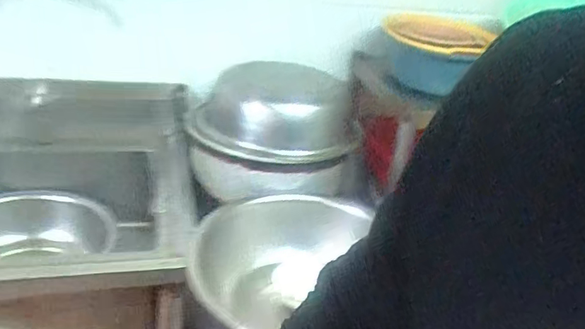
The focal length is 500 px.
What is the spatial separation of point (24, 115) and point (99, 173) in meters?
0.206

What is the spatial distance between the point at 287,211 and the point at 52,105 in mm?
583

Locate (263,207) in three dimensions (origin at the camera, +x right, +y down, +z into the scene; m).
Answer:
(-0.061, 0.092, 1.074)

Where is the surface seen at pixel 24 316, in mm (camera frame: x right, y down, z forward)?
(-464, 263, 874)

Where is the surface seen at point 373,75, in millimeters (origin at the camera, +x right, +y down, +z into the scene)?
(197, -215, 1224)

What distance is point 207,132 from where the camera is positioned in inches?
42.58

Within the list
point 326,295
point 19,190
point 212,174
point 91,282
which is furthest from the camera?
point 19,190

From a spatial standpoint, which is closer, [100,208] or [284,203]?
[284,203]

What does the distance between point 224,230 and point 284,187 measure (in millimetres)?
156

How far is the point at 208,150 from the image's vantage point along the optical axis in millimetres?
1059

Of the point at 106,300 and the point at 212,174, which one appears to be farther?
the point at 212,174

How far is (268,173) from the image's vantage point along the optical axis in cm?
105.8

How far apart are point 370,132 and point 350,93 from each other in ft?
0.338

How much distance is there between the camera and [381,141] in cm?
119.9

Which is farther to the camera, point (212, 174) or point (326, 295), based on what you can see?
point (212, 174)

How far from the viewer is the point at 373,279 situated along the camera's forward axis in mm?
405

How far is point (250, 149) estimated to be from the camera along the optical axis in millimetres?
1046

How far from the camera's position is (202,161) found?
40.87 inches

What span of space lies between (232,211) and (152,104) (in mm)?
387

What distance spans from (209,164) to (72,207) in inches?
16.86

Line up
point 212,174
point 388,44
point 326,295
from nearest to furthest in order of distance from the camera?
point 326,295 < point 212,174 < point 388,44

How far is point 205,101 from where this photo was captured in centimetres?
125.0

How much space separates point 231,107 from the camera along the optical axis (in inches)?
45.45
